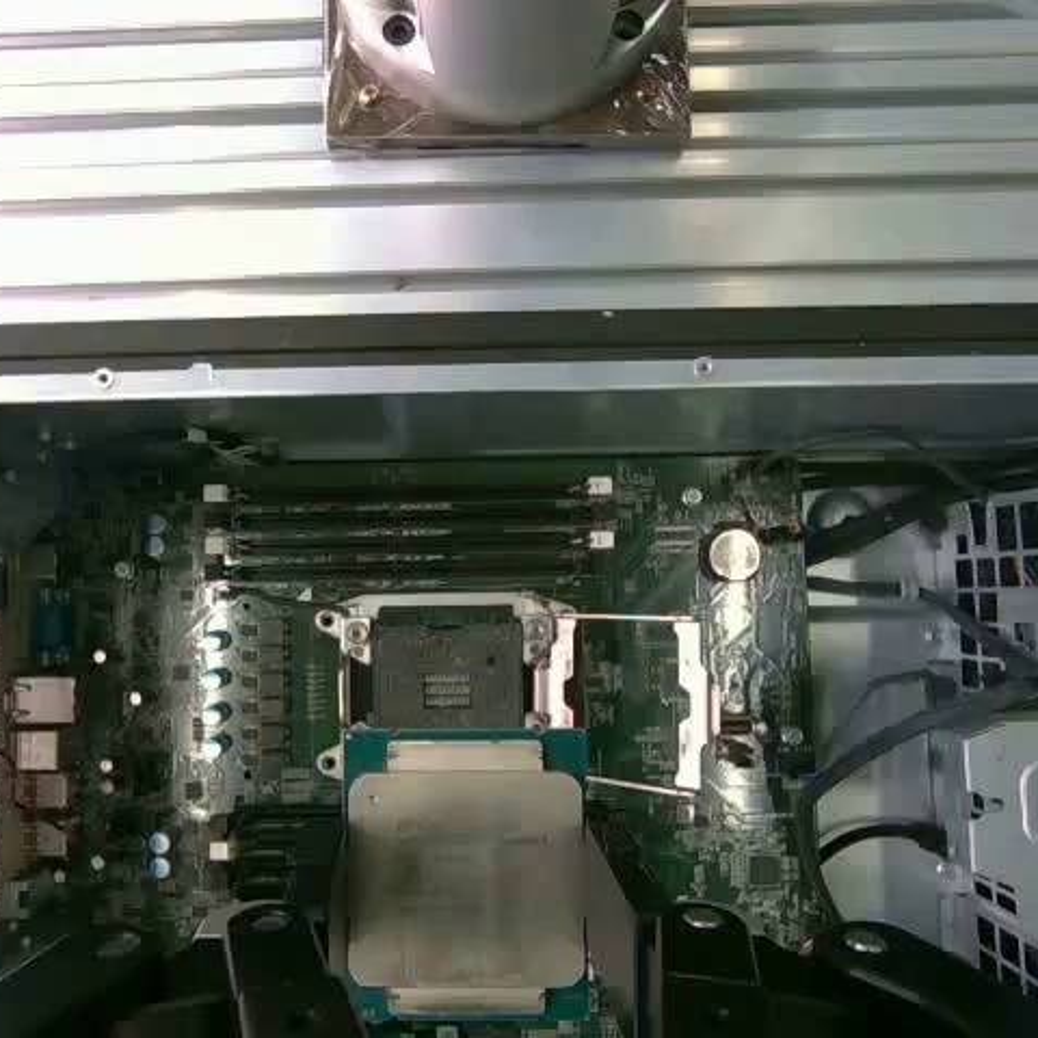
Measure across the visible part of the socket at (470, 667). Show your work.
Physical span ≈ 5.9 cm
Edge pixels: (373, 667), (524, 667)
Span in the image = 524 - 373 = 151 px
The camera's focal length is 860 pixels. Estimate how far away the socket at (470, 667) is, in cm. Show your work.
Depth = focal length · physical span / span in the image = 860 · 5.9 / 151 = 33.6 cm
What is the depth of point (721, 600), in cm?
33.8
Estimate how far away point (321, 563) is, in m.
0.341
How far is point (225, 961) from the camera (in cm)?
10.1
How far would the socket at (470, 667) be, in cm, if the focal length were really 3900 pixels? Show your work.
Depth = focal length · physical span / span in the image = 3900 · 5.9 / 151 = 152.4 cm
